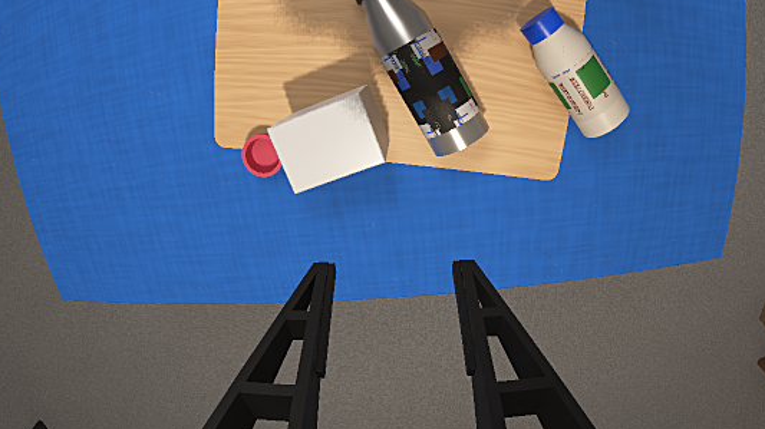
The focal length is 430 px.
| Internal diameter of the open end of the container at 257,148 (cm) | 2.8 centimeters |
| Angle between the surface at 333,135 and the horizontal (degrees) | 0 degrees |
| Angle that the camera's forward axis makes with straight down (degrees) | 23 degrees |
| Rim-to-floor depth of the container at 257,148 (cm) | 1.1 centimeters |
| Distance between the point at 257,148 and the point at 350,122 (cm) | 10.8 centimeters |
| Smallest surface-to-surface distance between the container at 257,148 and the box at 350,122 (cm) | 1.4 centimeters |
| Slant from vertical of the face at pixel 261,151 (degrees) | 89 degrees |
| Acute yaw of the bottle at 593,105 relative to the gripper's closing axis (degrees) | 50 degrees |
